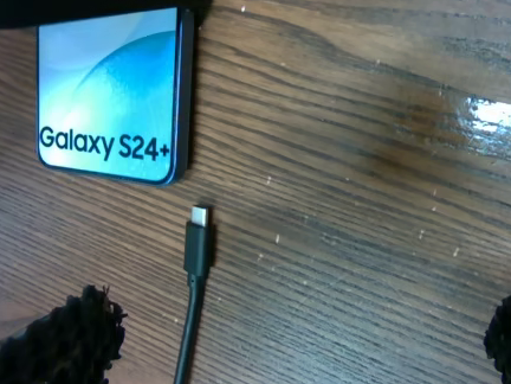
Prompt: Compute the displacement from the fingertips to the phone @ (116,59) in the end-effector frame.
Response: 7.6 centimeters to the left, 4.9 centimeters up, 7.9 centimeters forward.

